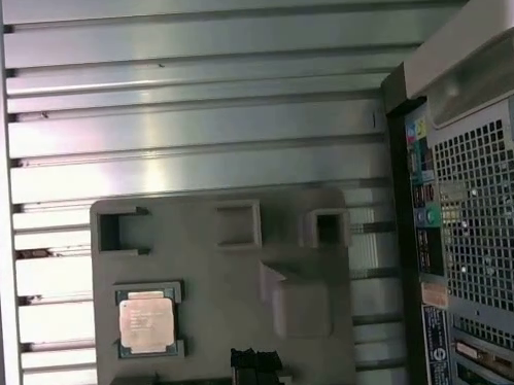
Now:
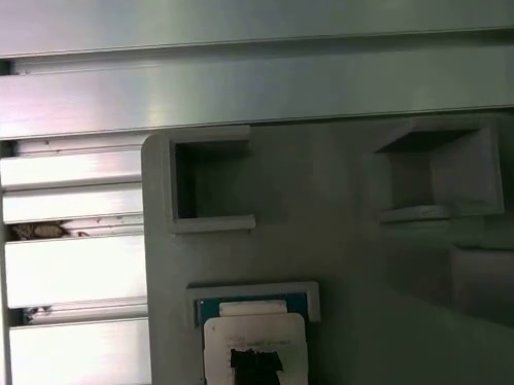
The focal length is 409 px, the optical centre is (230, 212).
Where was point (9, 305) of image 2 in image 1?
[18, 294]
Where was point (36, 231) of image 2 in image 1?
[33, 253]
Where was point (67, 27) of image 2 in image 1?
[49, 141]
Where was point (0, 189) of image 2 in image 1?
[13, 231]
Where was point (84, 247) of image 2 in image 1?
[60, 263]
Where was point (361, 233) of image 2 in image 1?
[208, 255]
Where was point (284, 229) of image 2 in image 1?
[166, 252]
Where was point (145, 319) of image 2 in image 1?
[91, 302]
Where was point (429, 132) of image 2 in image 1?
[226, 207]
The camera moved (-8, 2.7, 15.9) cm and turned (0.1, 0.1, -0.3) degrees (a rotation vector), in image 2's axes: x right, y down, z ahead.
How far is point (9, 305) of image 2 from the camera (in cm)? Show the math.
In image 1: (18, 294)
Lens distortion: small
Without the rotation = (18, 294) rotated by (-0.1, -0.1, 0.3) degrees = (17, 294)
Parallax in y = 294 - 305 = -11 px
Pixels from centre = 294 - 212 = 82 px
Depth = (focal length × move down - pixels from centre × move ahead) / parallax = (409 × 2.7 - 82 × 15.9) / (-11) = (1104.3 - 1303.8) / (-11) = -199.5 / (-11) = 18.1 cm
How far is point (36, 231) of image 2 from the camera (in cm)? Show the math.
In image 1: (33, 253)
Lens distortion: small
Without the rotation = (33, 253) rotated by (-0.1, -0.1, 0.3) degrees = (32, 253)
Parallax in y = 253 - 231 = 22 px
Pixels from centre = 253 - 212 = 41 px
Depth = (focal length × move down - pixels from centre × move ahead) / parallax = (409 × 2.7 - 41 × 15.9) / 22 = (1104.3 - 651.9) / 22 = 452.4 / 22 = 20.6 cm
